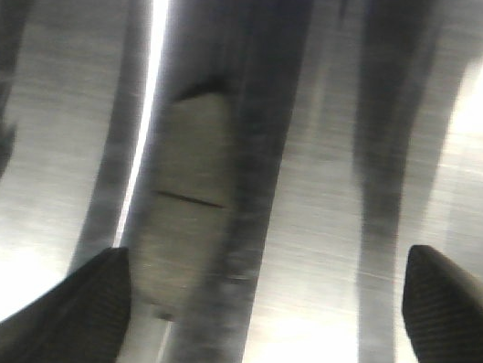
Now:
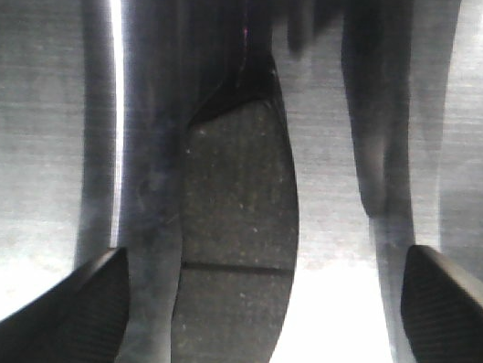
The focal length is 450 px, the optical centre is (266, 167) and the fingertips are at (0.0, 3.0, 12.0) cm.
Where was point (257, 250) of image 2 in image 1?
[207, 189]
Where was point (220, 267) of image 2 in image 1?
[181, 197]
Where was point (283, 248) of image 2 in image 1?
[224, 192]
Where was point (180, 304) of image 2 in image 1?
[147, 218]
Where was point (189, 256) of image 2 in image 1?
[160, 186]
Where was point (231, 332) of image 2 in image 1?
[183, 245]
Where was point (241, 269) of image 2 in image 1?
[194, 201]
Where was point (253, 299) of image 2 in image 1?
[199, 223]
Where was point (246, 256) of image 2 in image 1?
[198, 192]
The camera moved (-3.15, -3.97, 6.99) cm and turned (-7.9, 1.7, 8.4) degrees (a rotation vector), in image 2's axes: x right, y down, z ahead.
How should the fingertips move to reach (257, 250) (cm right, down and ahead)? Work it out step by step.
In image 1: (207, 189)
Lens distortion: small
Without the rotation = (207, 189) rotated by (7.9, -1.7, -8.4) degrees = (193, 136)
Parallax in y = 136 − 250 = -114 px
Pixels from centre = 136 − 167 = -31 px
Depth = (focal length × move down − pixels from centre × move ahead) ÷ parallax = (450 × (-3.97) − (-31) × 6.99) ÷ (-114) = (-1786.5 − (-216.69)) ÷ (-114) = -1569.81 ÷ (-114) = 13.8 cm
Right of the camera = (x − centre x) × depth ÷ focal length = (257 − 266) × 13.8 ÷ 450 = -0.3 cm
Down from the camera = (y − centre y) × depth ÷ focal length = (250 − 167) × 13.8 ÷ 450 = 2.5 cm
Offset = (right, down, depth) − fingertips = (-0.3, 2.5, 13.8) − (0.0, 3.0, 12.0) = (-0.3, -0.5, 1.8) cm
If I closed now, would that point be between the fingertips? no
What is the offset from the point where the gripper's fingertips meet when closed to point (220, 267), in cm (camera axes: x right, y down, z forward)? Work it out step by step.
In image 1: (181, 197)
Lens distortion: small
Without the rotation = (181, 197) rotated by (7.9, -1.7, -8.4) degrees = (168, 148)
Parallax in y = 148 − 267 = -119 px
Pixels from centre = 148 − 167 = -19 px
Depth = (focal length × move down − pixels from centre × move ahead) ÷ parallax = (450 × (-3.97) − (-19) × 6.99) ÷ (-119) = (-1786.5 − (-132.81)) ÷ (-119) = -1653.69 ÷ (-119) = 13.9 cm
Right of the camera = (x − centre x) × depth ÷ focal length = (220 − 266) × 13.9 ÷ 450 = -1.4 cm
Down from the camera = (y − centre y) × depth ÷ focal length = (267 − 167) × 13.9 ÷ 450 = 3.1 cm
Offset = (right, down, depth) − fingertips = (-1.4, 3.1, 13.9) − (0.0, 3.0, 12.0) = (-1.4, 0.1, 1.9) cm
If I closed now, would that point be between the fingertips? no
